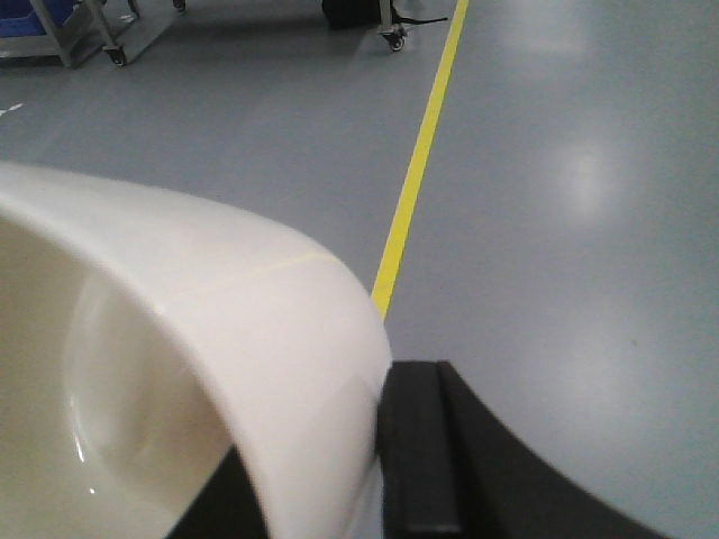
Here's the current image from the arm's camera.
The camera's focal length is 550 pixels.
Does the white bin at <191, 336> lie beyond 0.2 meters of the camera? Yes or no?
No
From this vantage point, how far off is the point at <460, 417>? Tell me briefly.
Estimated at 0.094 meters.
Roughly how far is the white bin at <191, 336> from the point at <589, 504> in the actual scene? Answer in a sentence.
That's roughly 0.060 meters.
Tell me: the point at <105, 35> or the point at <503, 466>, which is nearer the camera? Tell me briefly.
Should be the point at <503, 466>.
